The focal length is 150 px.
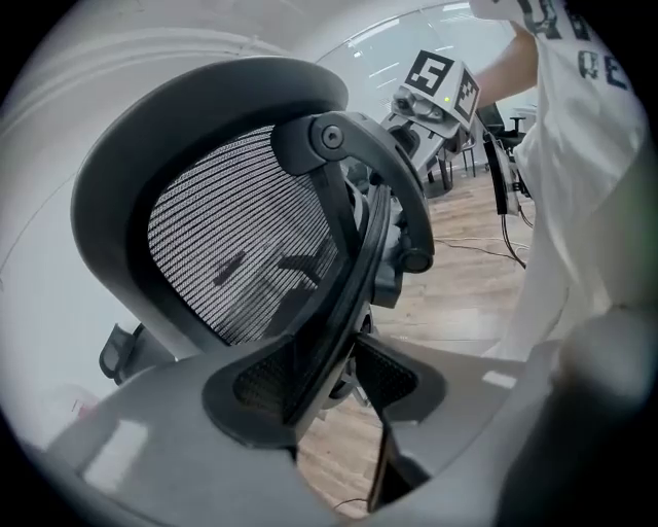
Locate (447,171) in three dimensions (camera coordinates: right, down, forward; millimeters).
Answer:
(1654, -1209, 1624)

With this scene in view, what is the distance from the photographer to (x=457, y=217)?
4.113ft

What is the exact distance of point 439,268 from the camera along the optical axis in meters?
1.037

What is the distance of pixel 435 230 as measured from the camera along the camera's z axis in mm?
1311

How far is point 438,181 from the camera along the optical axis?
1863mm

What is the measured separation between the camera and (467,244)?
3.307ft

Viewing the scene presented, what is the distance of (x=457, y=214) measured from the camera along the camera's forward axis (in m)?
1.278

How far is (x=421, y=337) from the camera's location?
810 mm

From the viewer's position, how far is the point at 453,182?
165.7 centimetres

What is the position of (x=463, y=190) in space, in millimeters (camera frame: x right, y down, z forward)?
(1684, -850, 1448)

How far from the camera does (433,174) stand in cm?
197.8
